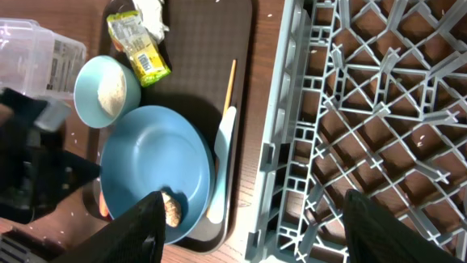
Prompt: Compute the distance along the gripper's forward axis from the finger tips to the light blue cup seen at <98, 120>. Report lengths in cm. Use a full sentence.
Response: Moving straight along its axis, the tool tip reaches the level of the light blue cup seen at <98, 120> after 33.0cm.

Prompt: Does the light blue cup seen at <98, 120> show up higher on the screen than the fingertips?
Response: Yes.

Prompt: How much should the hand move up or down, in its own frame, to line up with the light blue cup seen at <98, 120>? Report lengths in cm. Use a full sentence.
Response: The up/down move of the end effector in its own frame that lines it up with the light blue cup seen at <98, 120> is 12.1cm down.

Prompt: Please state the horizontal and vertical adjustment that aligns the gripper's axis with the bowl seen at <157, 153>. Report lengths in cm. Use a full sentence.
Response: The alignment correction needed for the bowl seen at <157, 153> in the tool frame is 16.6cm left and 16.5cm down.

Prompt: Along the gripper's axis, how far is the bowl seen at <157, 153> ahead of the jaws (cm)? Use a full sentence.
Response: The approach depth from the fingertips to the bowl seen at <157, 153> is about 29.5cm.

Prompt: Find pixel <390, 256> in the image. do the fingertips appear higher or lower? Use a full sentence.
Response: The fingertips are higher in the image.

